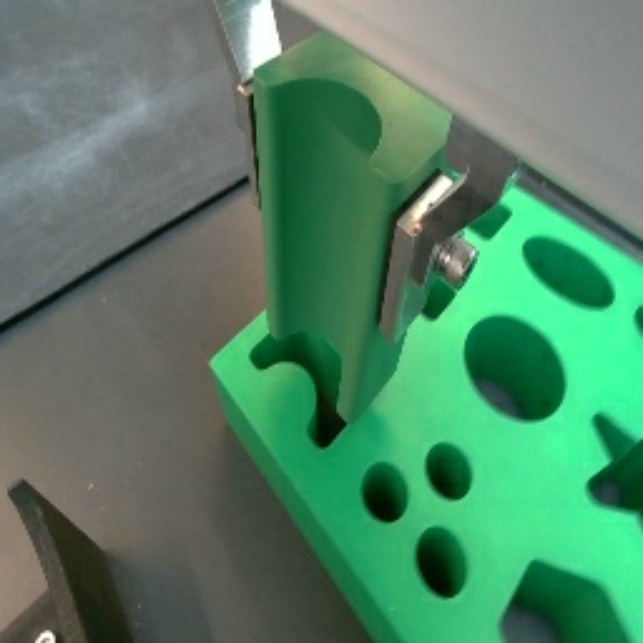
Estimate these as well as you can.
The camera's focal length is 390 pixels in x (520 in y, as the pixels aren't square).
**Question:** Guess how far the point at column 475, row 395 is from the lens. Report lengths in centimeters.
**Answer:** 20.3 cm

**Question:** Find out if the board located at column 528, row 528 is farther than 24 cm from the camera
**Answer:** no

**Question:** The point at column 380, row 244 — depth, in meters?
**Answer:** 0.120 m

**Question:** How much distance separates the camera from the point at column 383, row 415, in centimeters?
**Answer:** 19.9 cm

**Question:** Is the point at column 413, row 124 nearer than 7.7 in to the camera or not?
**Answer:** yes

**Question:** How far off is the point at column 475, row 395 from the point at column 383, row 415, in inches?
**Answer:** 2.0 in

